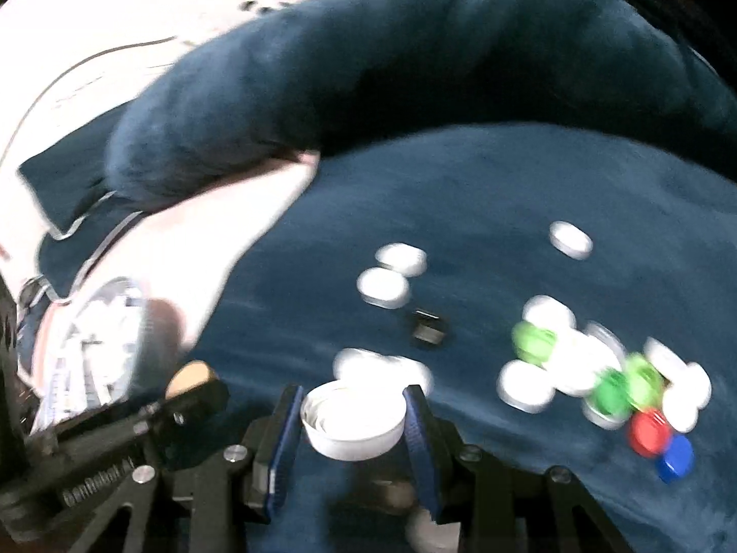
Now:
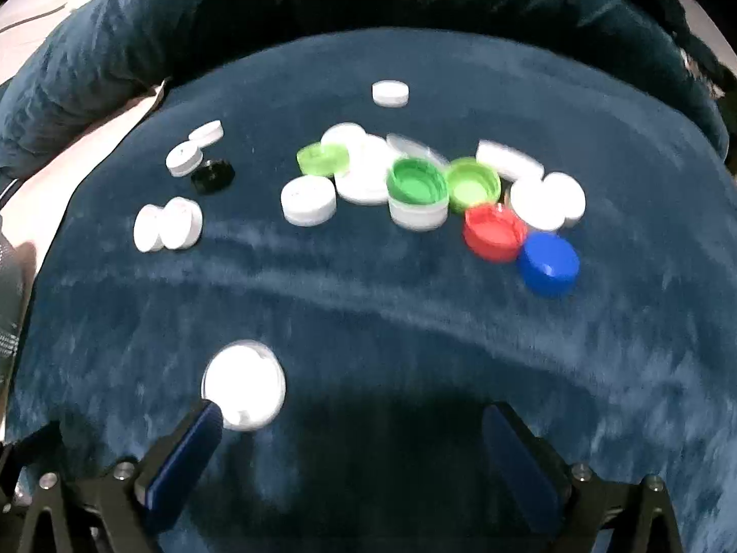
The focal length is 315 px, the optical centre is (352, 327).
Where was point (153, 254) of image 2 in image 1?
hidden
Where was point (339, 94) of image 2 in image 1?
[521, 230]
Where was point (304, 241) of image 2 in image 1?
[521, 425]
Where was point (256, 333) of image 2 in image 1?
hidden
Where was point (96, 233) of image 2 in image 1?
[274, 339]
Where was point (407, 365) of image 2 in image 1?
hidden
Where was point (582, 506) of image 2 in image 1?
on the gripper
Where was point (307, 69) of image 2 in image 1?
[478, 180]
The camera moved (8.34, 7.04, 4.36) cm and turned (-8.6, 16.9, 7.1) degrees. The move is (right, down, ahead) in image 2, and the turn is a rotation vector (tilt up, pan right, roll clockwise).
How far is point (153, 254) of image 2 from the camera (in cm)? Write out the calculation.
In image 1: hidden, so can't triangulate
Estimated depth: about 18.2 cm
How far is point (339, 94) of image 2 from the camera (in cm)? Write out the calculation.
In image 1: (521, 230)
Lens distortion: too large to triangulate
Estimated depth: about 23.6 cm
